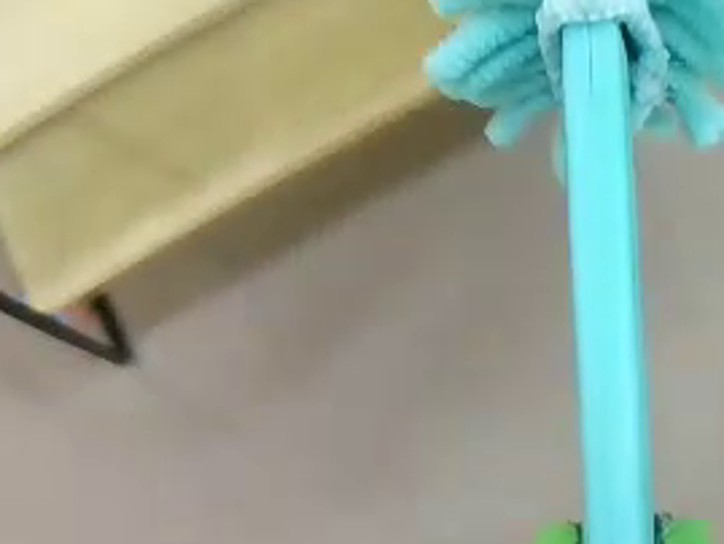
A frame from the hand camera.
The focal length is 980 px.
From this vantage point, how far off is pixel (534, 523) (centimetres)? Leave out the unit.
63.6
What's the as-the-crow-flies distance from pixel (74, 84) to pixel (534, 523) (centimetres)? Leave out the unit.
42.8
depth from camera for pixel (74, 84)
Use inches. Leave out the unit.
14.2
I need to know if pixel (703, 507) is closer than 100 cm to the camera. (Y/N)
Y
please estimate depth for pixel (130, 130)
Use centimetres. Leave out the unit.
55.3
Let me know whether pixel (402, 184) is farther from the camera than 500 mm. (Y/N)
Y
